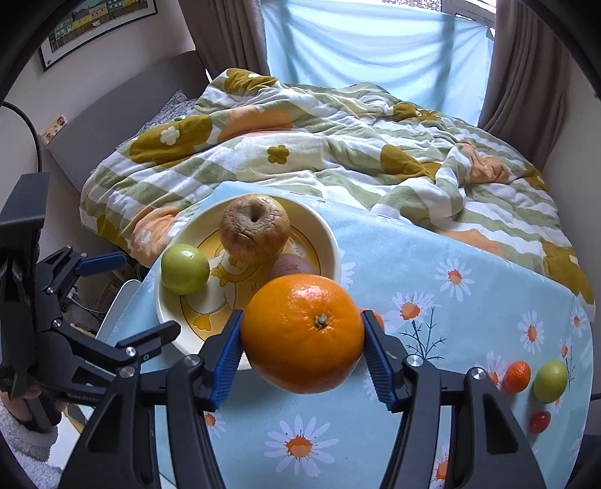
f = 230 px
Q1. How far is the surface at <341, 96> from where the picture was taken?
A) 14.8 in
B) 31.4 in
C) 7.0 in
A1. B) 31.4 in

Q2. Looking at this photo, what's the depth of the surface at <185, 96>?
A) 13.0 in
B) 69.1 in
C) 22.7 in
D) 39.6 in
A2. D) 39.6 in

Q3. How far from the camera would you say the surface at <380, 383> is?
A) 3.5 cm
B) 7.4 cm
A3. B) 7.4 cm

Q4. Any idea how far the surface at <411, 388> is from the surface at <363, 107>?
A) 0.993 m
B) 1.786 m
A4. A) 0.993 m

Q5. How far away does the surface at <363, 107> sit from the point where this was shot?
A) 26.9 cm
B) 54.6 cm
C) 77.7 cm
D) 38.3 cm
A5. C) 77.7 cm

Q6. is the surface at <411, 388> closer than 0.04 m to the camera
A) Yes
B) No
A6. B) No

